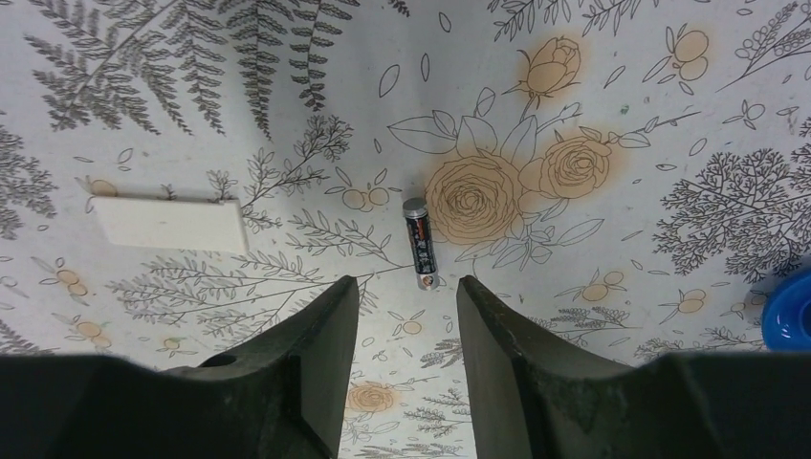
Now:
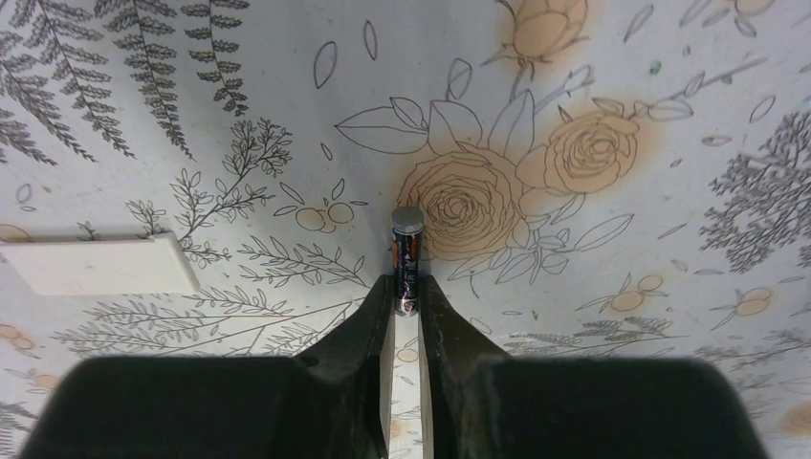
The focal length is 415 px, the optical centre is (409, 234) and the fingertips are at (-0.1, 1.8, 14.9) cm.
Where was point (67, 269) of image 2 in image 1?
[143, 222]
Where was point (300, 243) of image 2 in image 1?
[341, 218]
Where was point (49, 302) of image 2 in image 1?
[115, 252]
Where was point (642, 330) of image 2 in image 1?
[605, 319]
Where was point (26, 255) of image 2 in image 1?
[111, 208]
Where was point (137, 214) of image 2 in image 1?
[213, 182]
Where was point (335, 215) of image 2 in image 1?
[374, 198]
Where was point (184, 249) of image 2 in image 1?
[244, 215]
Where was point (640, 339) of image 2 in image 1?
[603, 328]
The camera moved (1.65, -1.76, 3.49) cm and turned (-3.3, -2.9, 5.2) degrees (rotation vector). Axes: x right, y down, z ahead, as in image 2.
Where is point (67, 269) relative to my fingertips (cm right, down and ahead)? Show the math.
In image 1: (143, 222)
Lens distortion: small
Corrected for the turn = (143, 222) rotated by (3.3, 2.9, -5.2) degrees = (170, 221)
Parallax in x = 170 − 67 = 103 px
Pixels from centre = 170 − 409 = -239 px
Depth = (focal length × move right − pixels from centre × move ahead) ÷ parallax = (415 × 1.65 − (-239) × 3.49) ÷ 103 = (684.75 − (-834.11)) ÷ 103 = 1518.86 ÷ 103 = 14.7 cm
Right of the camera ≈ -12.3 cm
Down from the camera ≈ 1.3 cm
From the fingertips = (right, down, depth) − fingertips = (-12.3, 1.3, 14.7) − (-0.1, 1.8, 14.9) = (-12.2, -0.5, -0.2) cm
Would the fingertips close on that exact spot? no
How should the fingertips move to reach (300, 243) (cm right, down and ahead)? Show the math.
In image 1: (341, 218)
Lens distortion: small
Corrected for the turn = (341, 218) rotated by (3.3, 2.9, -5.2) degrees = (360, 199)
Parallax in x = 360 − 300 = 60 px
Pixels from centre = 360 − 409 = -49 px
Depth = (focal length × move right − pixels from centre × move ahead) ÷ parallax = (415 × 1.65 − (-49) × 3.49) ÷ 60 = (684.75 − (-171.01)) ÷ 60 = 855.76 ÷ 60 = 14.3 cm
Right of the camera = (x − centre x) × depth ÷ focal length = (300 − 409) × 14.3 ÷ 415 = -3.8 cm
Down from the camera = (y − centre y) × depth ÷ focal length = (243 − 234) × 14.3 ÷ 415 = 0.3 cm
From the fingertips = (right, down, depth) − fingertips = (-3.8, 0.3, 14.3) − (-0.1, 1.8, 14.9) = (-3.7, -1.5, -0.6) cm
Would the fingertips close on that exact spot? maybe
